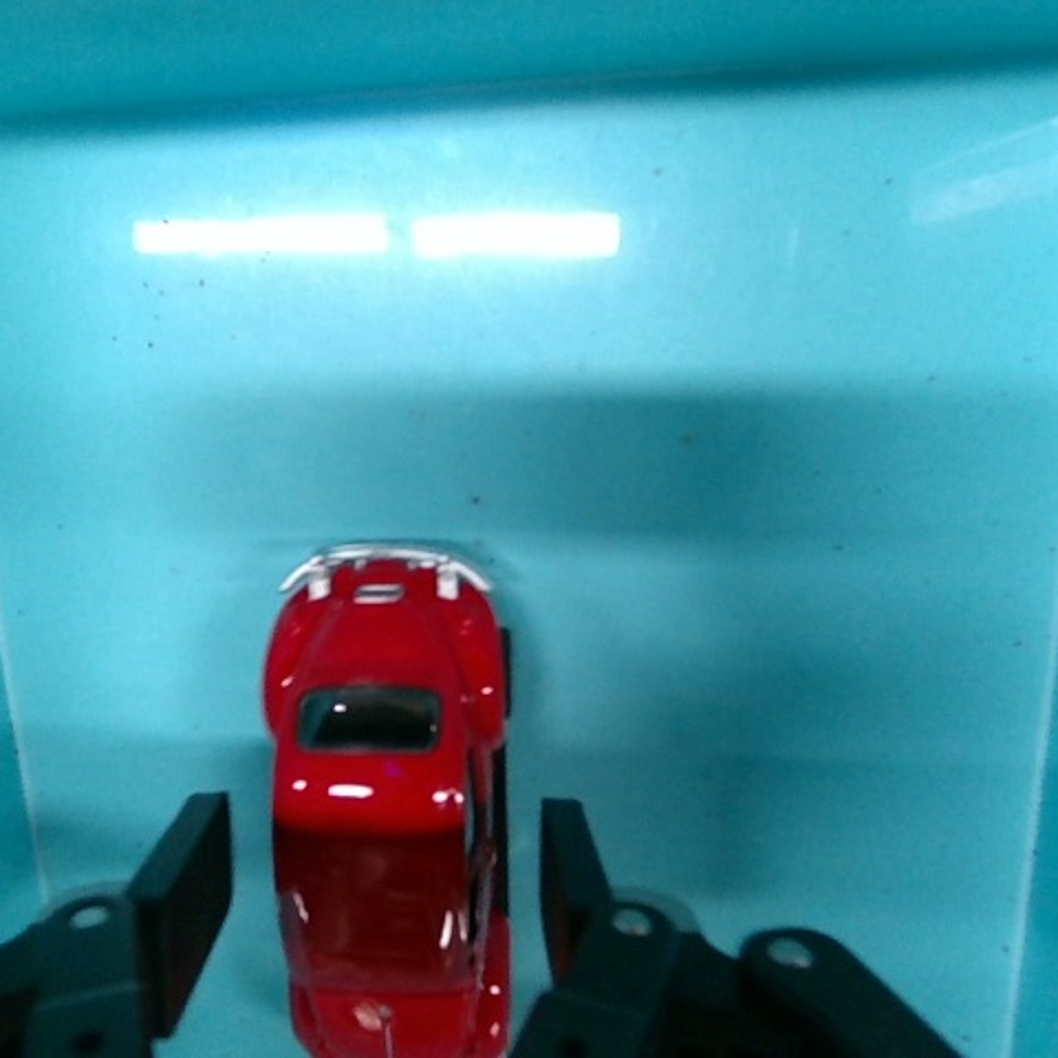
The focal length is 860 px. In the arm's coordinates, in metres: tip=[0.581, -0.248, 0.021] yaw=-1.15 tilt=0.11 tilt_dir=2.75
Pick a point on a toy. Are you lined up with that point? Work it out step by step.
Toy: at (389, 774)
Where the gripper would land: (390, 842)
Offset right in the picture ≈ 0.003 m
Offset up in the picture ≈ 0.024 m
Picture right, in the arm's axes = (cos(yaw), sin(yaw)) = (cos(-1.15), sin(-1.15)) = (0.408, -0.913)
Picture up, in the arm's axes = (-sin(yaw), cos(yaw)) = (0.913, 0.408)
Move = offset right × picture right + offset up × picture up = 0.003 × (0.408, -0.913) + 0.024 × (0.913, 0.408) = (0.023, 0.007) m
New position = tip + move = (0.581, -0.248) + (0.023, 0.007) = (0.604, -0.241) m
Length of the move = √(0.023² + 0.007²) = 0.024 m
Lined up (within 0.02 m)? 0.024 ≥ 0.02, so no
